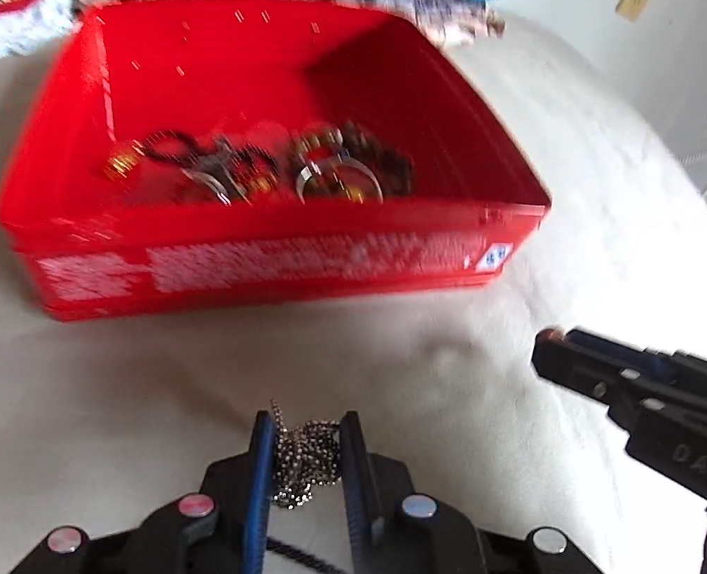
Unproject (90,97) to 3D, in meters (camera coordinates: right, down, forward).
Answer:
(-0.182, -0.141, 0.244)

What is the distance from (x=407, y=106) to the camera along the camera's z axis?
0.317 metres

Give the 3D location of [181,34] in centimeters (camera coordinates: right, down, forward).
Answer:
(-12.4, -19.7, 27.0)

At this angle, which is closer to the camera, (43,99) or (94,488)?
(94,488)

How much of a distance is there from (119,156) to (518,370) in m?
0.257

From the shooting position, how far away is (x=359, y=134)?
0.284 meters

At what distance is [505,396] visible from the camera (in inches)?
8.25

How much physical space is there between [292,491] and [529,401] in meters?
0.151

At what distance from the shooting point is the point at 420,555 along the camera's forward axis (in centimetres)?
6.8

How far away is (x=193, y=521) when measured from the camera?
0.219 feet

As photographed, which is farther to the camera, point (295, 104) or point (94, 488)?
point (295, 104)

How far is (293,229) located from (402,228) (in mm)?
46

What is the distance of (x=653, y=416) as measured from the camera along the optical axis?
103mm

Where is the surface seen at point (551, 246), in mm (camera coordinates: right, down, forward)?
(145, -32, 290)

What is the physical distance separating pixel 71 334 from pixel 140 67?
9.15 inches

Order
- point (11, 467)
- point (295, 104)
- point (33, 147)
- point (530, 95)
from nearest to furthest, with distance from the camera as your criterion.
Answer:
point (11, 467)
point (33, 147)
point (295, 104)
point (530, 95)

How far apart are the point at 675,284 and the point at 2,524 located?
0.517 meters

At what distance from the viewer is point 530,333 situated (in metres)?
0.238

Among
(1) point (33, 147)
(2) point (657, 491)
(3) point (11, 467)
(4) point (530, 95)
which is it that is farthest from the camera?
(4) point (530, 95)

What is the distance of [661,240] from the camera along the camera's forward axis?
0.367 metres

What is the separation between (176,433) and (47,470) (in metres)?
0.059

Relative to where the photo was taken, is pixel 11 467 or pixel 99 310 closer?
pixel 11 467

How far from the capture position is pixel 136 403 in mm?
157
